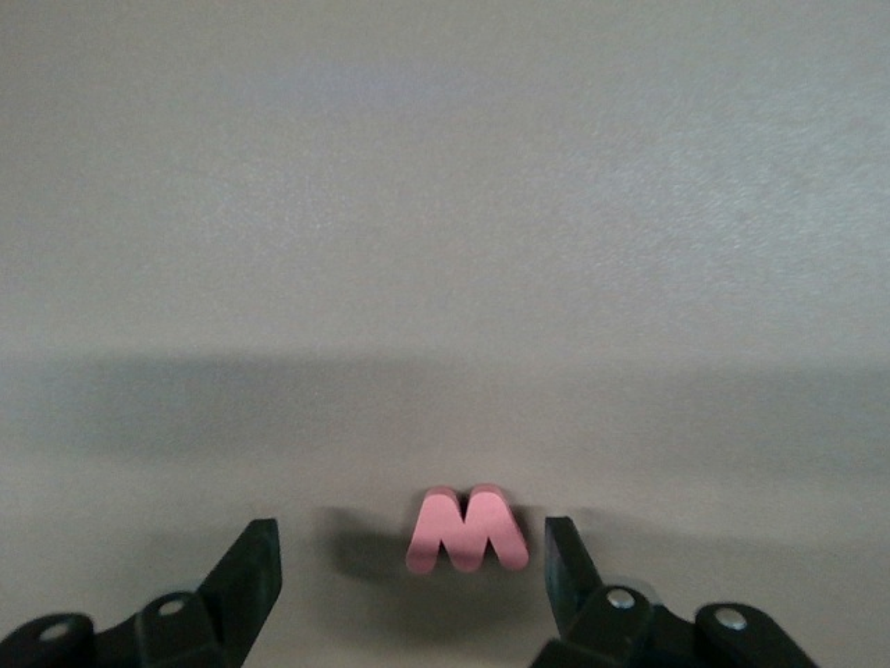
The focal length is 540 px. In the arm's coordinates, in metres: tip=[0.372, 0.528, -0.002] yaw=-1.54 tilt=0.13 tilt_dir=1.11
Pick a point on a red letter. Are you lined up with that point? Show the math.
Red letter: pixel (490, 521)
Where the gripper would land: (412, 532)
Error right in the image ~ 0.023 m
Error up in the image ~ 0.007 m
Image right, in the arm's axes = (cos(yaw), sin(yaw)) = (cos(-1.54), sin(-1.54)) = (0.031, -1.000)
Image up, in the arm's axes = (-sin(yaw), cos(yaw)) = (1.000, 0.031)
Move = error right * image right + error up * image up = 0.023 * (0.031, -1.000) + 0.007 * (1.000, 0.031) = (0.008, -0.023) m
Target = tip + move = (0.372, 0.528) + (0.008, -0.023) = (0.380, 0.505) m
Length of the move = sqrt(0.008**2 + (-0.023)**2) = 0.024 m
Lined up (within 0.02 m)? 0.024 >= 0.02, so no
